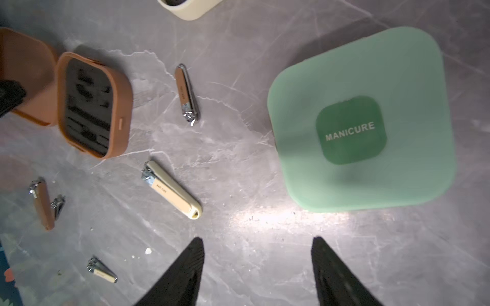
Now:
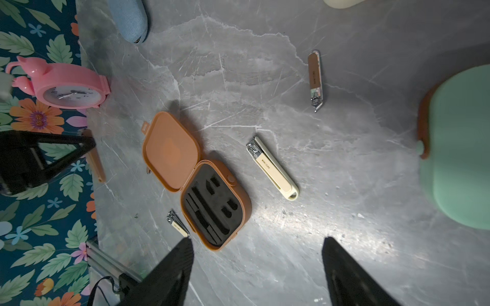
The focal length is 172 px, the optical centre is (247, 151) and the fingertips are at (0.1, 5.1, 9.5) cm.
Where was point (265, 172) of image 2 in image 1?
[164, 196]
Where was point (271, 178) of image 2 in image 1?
[171, 201]
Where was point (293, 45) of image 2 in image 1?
[161, 61]
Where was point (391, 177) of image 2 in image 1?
[269, 176]
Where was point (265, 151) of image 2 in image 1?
[159, 174]
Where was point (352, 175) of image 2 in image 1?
[239, 182]
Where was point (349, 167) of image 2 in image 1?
[235, 174]
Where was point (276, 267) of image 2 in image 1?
[202, 287]
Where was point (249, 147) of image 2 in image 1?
[142, 174]
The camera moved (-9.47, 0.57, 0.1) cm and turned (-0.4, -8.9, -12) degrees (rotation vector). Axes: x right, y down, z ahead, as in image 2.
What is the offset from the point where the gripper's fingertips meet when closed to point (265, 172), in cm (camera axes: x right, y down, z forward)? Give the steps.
Same point in image 1: (164, 196)
Lens distortion: small
Corrected for the turn = (164, 196) rotated by (0.4, 8.9, 12) degrees = (188, 178)
Parallax in x = 188 - 265 = -77 px
Pixels from centre = 188 - 247 = -59 px
Depth = (focal length * move right - pixels from centre * move ahead) / parallax = (172 * (-9.47) - (-59) * 0.1) / (-77) = (-1628.84 - (-5.9)) / (-77) = -1622.94 / (-77) = 21.1 cm
Right of the camera ~ 2.2 cm
Down from the camera ~ 2.4 cm
Offset = (right, down, depth) - fingertips = (2.2, 2.4, 21.1) - (0.1, 5.1, 9.5) = (2.1, -2.7, 11.6) cm
Between the fingers? no
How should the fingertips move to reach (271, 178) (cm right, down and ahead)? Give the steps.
Same point in image 1: (171, 201)
Lens distortion: small
Corrected for the turn = (171, 201) rotated by (0.4, 8.9, 12) degrees = (193, 184)
Parallax in x = 193 - 271 = -78 px
Pixels from centre = 193 - 247 = -54 px
Depth = (focal length * move right - pixels from centre * move ahead) / parallax = (172 * (-9.47) - (-54) * 0.1) / (-78) = (-1628.84 - (-5.4)) / (-78) = -1623.44 / (-78) = 20.8 cm
Right of the camera ~ 3.0 cm
Down from the camera ~ 3.1 cm
Offset = (right, down, depth) - fingertips = (3.0, 3.1, 20.8) - (0.1, 5.1, 9.5) = (2.9, -2.0, 11.3) cm
Between the fingers? no
